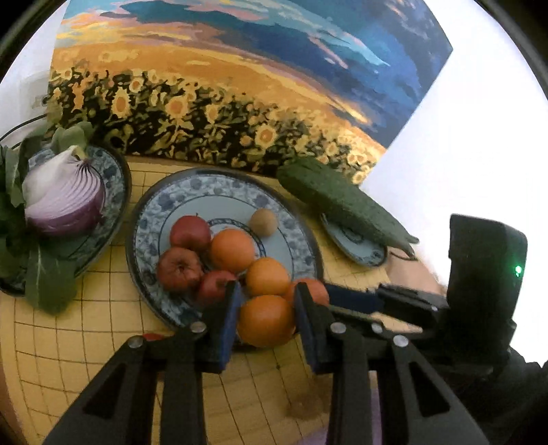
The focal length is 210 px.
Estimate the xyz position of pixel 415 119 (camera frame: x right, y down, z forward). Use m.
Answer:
(0.273, -0.205, 0.265)

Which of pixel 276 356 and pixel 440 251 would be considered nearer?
pixel 276 356

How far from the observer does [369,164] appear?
324 mm

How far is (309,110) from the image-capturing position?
221mm

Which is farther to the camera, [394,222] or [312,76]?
[394,222]

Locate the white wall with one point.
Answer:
(480,120)

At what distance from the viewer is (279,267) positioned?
15.7 centimetres

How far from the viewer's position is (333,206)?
0.235 metres

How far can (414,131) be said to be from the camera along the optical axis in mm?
279

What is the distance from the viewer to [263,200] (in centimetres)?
23.0

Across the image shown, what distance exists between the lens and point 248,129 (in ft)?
0.733

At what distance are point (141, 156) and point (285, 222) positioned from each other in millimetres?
186

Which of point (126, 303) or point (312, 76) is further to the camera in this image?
point (312, 76)

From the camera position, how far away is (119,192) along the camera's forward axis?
14.8cm

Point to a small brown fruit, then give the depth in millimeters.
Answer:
(263, 221), 193 millimeters

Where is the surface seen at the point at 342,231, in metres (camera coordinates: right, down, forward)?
(0.109, -0.002, 0.283)

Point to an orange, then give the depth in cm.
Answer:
(265, 320), 10.7 cm

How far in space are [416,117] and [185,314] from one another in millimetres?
442

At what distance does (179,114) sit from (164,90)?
0.110 ft

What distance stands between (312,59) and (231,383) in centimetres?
31.0

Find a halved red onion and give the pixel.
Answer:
(65, 195)

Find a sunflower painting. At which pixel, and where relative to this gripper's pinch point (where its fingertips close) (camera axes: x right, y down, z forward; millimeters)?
(206,86), offset (-60, -182, 37)
